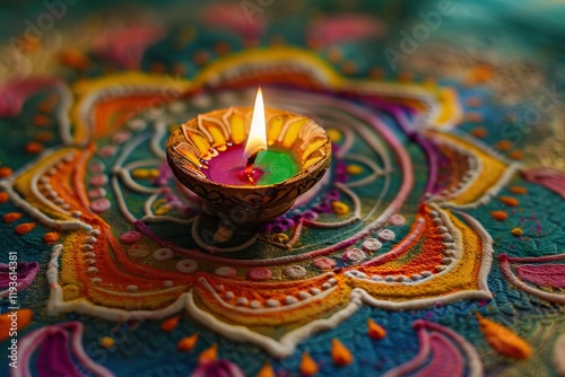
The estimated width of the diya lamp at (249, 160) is 2.8 inches.
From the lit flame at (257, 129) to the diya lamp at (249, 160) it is 0.6 inches.
